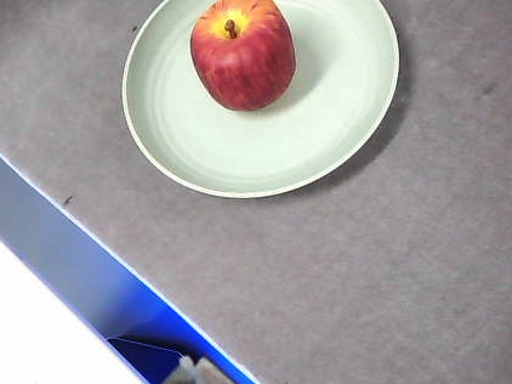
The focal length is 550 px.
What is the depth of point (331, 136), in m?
0.39
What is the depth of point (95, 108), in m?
0.45
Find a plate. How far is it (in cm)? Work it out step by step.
Pixel: (331, 117)
Opposite edges: (121, 90), (394, 90)
Apparent size = 394 - 121 = 273 px
True size ~ 20.1 cm
Distance = focal length * true size / apparent size = 550 * 20.1 / 273 = 40.5 cm
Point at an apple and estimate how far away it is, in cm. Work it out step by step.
Pixel: (243, 50)
Opposite edges: (213, 5), (276, 99)
Apparent size = sqrt((276 - 213)**2 + (99 - 5)**2) = 113 px
True size ~ 7.6 cm
Distance = focal length * true size / apparent size = 550 * 7.6 / 113 = 37.0 cm
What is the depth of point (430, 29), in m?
0.41
